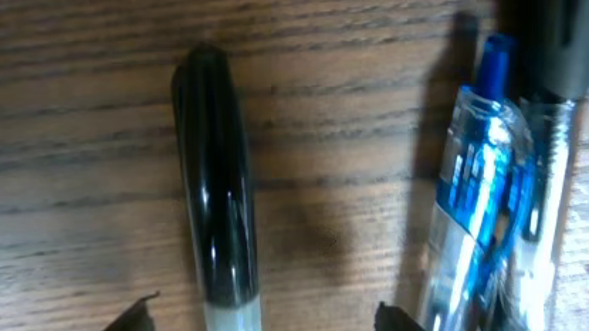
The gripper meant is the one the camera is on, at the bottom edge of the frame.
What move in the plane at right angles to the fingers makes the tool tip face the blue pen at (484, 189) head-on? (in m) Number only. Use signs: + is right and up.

(+0.042, +0.029)

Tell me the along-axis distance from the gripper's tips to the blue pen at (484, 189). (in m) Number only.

0.007

